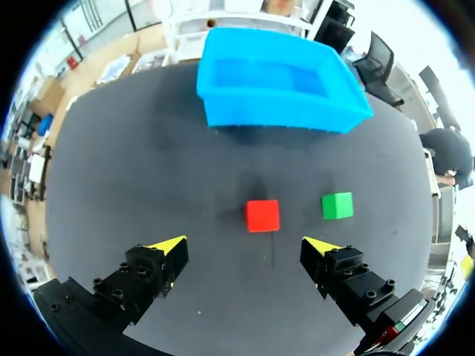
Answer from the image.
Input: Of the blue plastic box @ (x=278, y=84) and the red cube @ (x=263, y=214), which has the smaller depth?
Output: The red cube.
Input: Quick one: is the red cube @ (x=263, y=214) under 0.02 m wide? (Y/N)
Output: N.
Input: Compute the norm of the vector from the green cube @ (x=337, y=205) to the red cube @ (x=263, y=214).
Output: Around 0.091 m.
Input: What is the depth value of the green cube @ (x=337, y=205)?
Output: Around 0.158 m.
